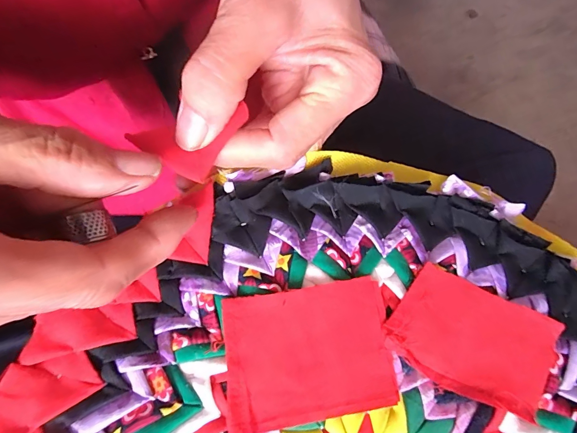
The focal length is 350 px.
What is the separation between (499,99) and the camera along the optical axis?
4.083 ft

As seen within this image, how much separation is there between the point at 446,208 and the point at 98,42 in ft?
0.707

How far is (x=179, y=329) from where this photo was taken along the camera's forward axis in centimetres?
15.6

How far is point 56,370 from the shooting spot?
0.150m

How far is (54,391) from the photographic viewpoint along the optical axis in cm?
14.4

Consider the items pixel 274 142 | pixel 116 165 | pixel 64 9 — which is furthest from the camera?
pixel 64 9

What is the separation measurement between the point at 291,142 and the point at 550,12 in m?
2.076

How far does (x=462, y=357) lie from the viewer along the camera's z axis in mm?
147

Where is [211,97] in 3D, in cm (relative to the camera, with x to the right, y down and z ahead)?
(-2.9, -4.6, 13.9)

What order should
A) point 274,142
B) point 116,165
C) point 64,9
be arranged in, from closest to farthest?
1. point 116,165
2. point 274,142
3. point 64,9

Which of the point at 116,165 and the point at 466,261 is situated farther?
the point at 466,261

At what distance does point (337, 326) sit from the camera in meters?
0.153

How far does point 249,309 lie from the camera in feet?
0.507

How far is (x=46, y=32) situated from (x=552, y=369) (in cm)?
29.4

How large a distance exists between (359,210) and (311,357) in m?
0.075

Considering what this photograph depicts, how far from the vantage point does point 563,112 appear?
106.4 centimetres

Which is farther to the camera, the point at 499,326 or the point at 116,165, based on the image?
the point at 499,326

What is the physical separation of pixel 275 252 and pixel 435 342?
84 millimetres

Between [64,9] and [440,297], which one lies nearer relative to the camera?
[440,297]

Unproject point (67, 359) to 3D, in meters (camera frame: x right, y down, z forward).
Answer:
(-0.094, 0.061, 0.151)

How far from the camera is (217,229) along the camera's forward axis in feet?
0.545

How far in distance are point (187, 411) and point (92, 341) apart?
0.166ft

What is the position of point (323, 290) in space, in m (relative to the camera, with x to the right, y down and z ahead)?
(0.016, 0.034, 0.159)
